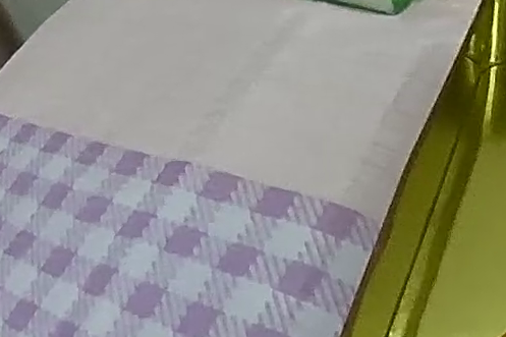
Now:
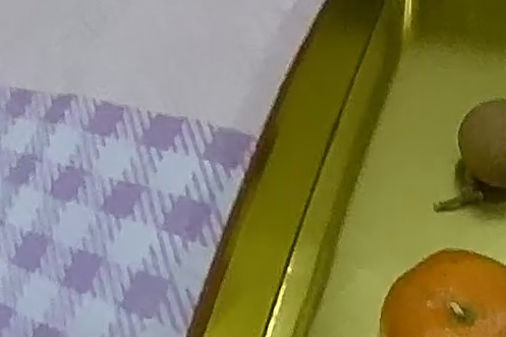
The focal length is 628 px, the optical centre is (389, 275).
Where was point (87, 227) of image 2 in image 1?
[202, 282]
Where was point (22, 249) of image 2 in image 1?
[136, 297]
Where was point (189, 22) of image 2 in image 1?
[296, 106]
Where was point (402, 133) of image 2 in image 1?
[491, 218]
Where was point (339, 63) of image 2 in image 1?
[443, 153]
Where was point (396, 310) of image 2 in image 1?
out of view
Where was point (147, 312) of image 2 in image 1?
out of view
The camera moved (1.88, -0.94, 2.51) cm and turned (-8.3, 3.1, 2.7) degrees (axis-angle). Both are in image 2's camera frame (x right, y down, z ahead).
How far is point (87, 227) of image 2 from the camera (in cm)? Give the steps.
In image 1: (202, 282)
Lens distortion: too large to triangulate
Depth ≈ 18.3 cm
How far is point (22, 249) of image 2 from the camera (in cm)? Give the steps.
In image 1: (136, 297)
Lens distortion: too large to triangulate
Depth ≈ 18.4 cm
